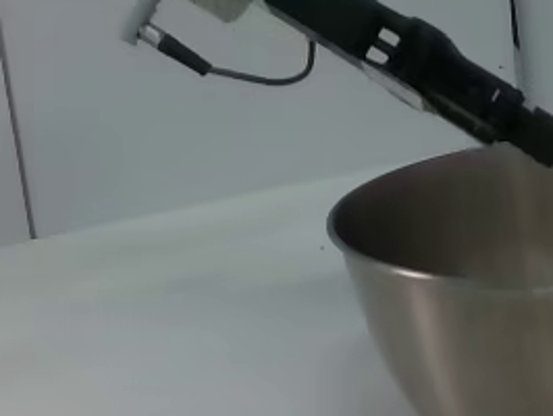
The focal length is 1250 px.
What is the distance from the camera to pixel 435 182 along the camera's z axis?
1.692 feet

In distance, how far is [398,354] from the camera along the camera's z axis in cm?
42.4

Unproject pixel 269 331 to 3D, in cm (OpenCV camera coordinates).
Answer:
(-0.4, 6.2, 63.2)

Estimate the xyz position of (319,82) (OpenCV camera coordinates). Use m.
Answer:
(0.032, -0.095, 0.940)

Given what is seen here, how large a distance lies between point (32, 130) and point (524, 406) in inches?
21.70

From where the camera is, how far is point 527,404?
0.386 m

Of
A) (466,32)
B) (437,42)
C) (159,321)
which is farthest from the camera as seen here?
(466,32)

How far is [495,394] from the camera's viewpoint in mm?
392

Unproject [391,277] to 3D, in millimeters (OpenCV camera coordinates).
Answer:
(37, 22, 406)

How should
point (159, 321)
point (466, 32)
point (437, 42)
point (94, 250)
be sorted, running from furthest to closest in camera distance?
point (466, 32)
point (94, 250)
point (159, 321)
point (437, 42)

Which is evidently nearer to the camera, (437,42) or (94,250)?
(437,42)

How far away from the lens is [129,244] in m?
0.840

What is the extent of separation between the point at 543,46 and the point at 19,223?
0.425m

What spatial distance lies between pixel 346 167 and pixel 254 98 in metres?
0.095

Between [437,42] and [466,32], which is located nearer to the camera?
[437,42]

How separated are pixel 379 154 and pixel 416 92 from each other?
46.6 cm

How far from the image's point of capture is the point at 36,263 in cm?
81.9

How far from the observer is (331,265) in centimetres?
73.2

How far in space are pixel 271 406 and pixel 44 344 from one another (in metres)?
0.168

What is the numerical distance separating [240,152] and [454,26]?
0.654 feet

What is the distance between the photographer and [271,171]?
942 mm

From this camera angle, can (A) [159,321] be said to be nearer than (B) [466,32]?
Yes

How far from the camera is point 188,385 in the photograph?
57.0 cm
